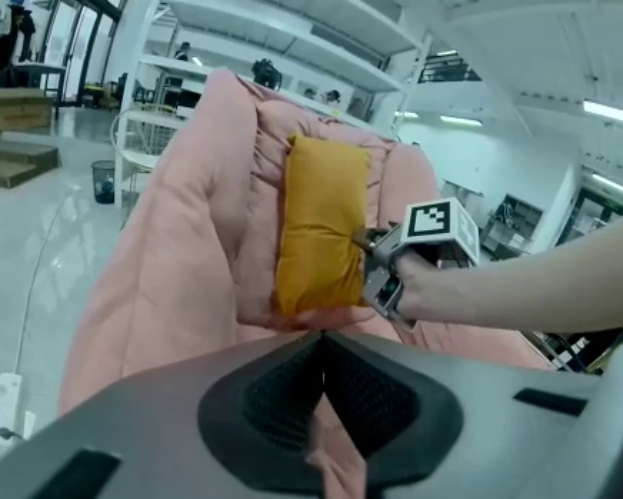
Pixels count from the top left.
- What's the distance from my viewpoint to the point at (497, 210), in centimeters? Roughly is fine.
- About 338 cm
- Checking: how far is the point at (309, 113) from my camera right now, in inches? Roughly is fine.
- About 18 in
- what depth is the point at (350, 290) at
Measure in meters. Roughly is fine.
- About 0.39 m
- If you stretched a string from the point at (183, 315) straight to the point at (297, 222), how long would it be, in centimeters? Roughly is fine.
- About 24 cm
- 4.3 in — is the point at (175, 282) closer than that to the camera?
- No
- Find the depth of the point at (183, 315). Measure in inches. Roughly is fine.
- About 8 in
